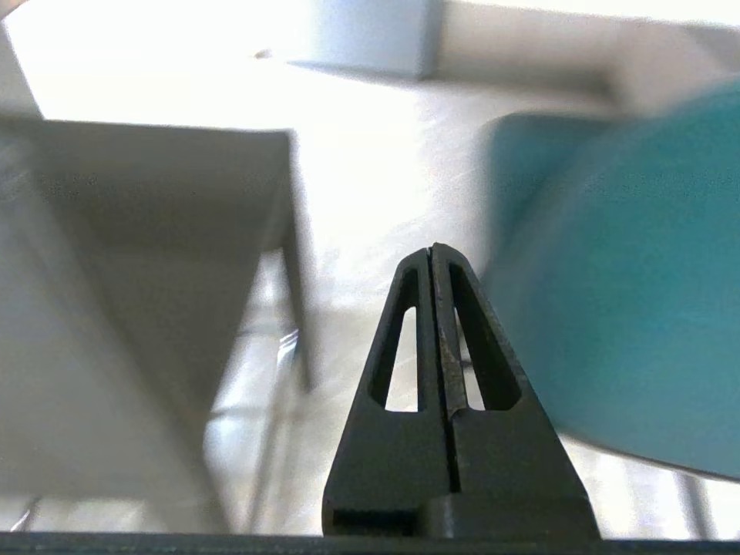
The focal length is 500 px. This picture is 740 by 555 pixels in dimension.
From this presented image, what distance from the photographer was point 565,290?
9.69 inches

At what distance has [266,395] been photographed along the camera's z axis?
3.187ft

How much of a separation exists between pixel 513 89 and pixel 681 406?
1966mm

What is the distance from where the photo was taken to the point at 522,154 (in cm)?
52.8

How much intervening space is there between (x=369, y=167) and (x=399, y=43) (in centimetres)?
62.6

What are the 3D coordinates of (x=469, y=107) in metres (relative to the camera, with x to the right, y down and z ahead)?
(0.378, -0.643, 1.861)

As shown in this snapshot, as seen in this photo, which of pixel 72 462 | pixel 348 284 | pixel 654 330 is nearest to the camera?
pixel 654 330

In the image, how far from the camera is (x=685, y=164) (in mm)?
171

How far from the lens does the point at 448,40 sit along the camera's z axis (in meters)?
1.921

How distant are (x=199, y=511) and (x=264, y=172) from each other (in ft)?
1.085

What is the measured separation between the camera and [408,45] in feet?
6.082

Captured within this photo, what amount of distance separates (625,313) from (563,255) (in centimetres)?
3.9

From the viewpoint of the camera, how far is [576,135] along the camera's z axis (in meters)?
0.549

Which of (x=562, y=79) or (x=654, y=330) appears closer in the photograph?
(x=654, y=330)

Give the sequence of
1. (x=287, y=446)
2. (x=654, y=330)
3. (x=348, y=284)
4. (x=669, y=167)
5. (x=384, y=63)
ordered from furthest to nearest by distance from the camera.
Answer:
1. (x=384, y=63)
2. (x=348, y=284)
3. (x=287, y=446)
4. (x=654, y=330)
5. (x=669, y=167)

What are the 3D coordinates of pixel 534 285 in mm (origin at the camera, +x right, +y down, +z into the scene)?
(90, 4, 269)

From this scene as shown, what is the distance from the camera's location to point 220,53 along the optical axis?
6.691 ft

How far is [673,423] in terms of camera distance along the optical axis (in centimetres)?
28.1

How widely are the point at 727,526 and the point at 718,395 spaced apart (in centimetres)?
81.5

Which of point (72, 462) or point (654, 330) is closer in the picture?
point (654, 330)

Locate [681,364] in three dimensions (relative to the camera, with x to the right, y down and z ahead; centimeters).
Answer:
(15.5, 4.3, 23.9)

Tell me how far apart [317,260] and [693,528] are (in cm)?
93.8

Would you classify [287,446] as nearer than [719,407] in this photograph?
No
